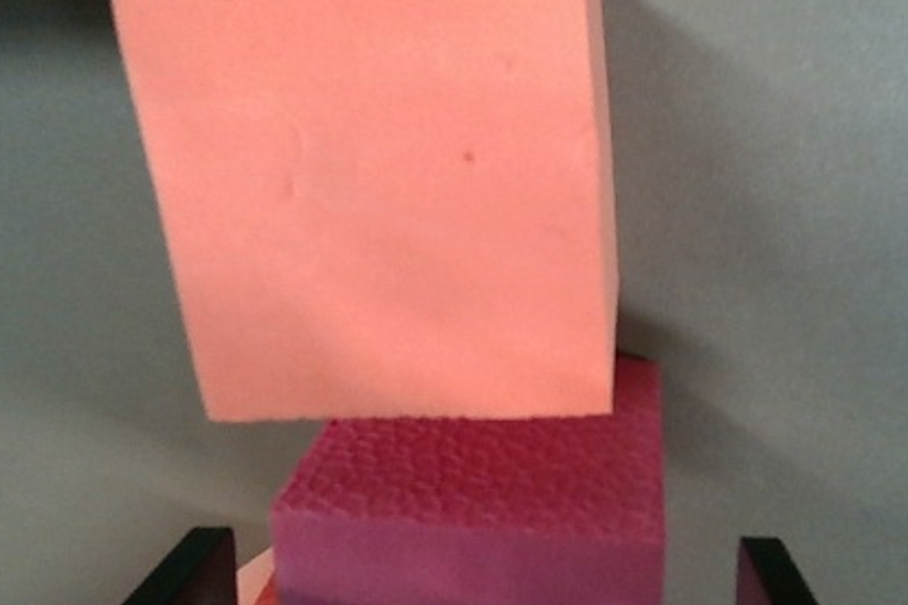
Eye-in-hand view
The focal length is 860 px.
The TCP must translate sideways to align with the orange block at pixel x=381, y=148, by 1.0 cm left.
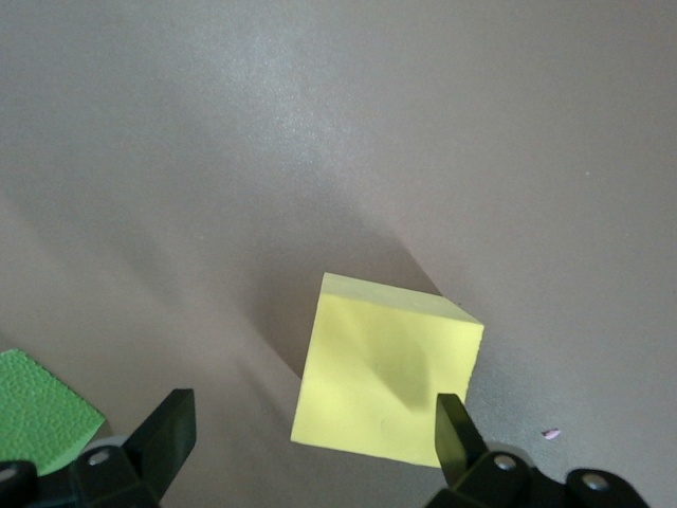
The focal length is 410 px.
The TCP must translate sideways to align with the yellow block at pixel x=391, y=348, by 2.9 cm right.
